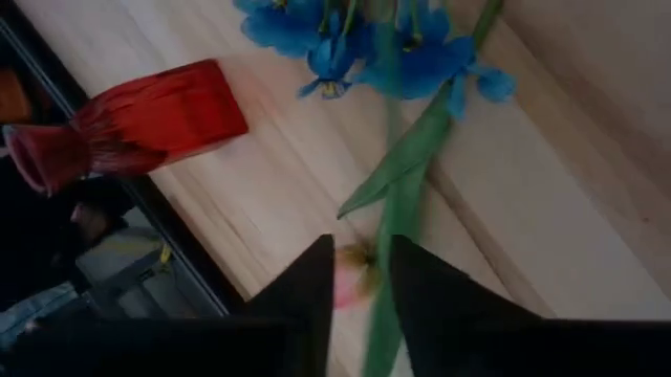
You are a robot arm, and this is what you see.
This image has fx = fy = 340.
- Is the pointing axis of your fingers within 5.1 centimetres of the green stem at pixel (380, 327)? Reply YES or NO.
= NO
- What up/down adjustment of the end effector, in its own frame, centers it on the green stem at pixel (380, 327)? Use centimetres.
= down by 11.8
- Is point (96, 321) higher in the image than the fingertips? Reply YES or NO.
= NO
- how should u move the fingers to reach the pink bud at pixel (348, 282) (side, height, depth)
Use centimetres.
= left by 0.3, then down by 8.3, then forward by 10.1
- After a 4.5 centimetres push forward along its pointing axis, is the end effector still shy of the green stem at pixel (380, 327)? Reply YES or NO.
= YES
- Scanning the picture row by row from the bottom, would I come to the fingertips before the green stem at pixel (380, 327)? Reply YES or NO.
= NO
